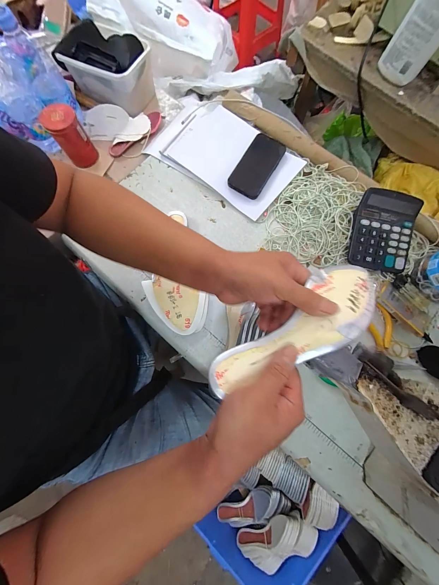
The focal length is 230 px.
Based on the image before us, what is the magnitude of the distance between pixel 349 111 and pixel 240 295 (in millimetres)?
1354

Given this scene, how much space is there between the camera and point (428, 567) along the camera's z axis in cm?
34.3

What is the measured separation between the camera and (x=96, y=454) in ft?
1.303

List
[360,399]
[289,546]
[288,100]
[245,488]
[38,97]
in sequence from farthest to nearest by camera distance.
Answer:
[288,100] > [245,488] > [289,546] > [38,97] > [360,399]

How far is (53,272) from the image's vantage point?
24.3 cm

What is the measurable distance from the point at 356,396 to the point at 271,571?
102.0 centimetres

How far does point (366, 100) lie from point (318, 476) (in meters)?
1.008

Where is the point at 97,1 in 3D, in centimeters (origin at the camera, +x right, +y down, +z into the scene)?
(-34.5, -82.6, 64.1)

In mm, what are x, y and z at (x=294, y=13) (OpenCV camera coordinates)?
(523, -1959, 1582)

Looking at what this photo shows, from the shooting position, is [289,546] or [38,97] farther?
[289,546]

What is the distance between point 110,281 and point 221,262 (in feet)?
1.048

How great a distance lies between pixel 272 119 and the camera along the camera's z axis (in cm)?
51.6

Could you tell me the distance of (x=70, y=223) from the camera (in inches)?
11.55

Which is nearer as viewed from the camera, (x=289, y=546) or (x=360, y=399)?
(x=360, y=399)

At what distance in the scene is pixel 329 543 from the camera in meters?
0.781

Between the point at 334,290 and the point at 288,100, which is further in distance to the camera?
the point at 288,100

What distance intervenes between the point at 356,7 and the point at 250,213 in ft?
2.597

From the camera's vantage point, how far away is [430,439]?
8.84 inches

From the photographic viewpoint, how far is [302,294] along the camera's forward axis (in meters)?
0.238

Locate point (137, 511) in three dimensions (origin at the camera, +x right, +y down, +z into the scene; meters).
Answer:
(-0.077, 0.206, 0.212)

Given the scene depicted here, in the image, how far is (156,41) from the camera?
683 millimetres

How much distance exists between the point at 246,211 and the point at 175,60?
0.656 metres

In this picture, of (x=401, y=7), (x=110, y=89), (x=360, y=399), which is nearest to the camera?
(x=360, y=399)
